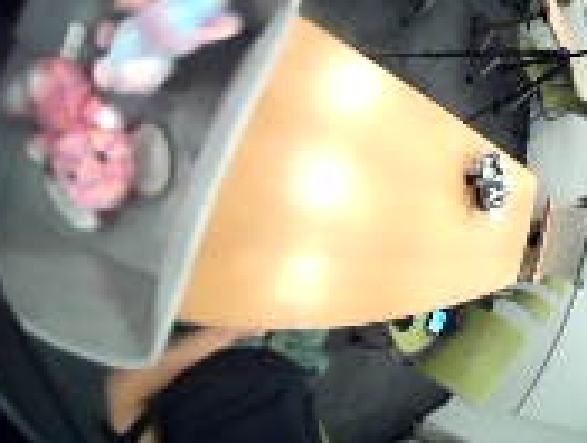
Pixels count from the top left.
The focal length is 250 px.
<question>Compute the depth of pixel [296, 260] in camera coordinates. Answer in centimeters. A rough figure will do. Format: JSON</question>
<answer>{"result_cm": 37}</answer>
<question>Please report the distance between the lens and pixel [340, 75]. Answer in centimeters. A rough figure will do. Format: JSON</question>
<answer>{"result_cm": 31}</answer>
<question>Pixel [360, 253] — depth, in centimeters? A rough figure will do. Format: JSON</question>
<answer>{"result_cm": 41}</answer>
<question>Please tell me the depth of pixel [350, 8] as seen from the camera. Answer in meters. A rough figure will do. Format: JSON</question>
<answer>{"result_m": 0.89}</answer>
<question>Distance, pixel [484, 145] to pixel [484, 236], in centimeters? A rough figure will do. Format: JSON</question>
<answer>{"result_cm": 23}</answer>
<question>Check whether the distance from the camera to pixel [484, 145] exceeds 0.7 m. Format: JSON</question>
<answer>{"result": false}</answer>
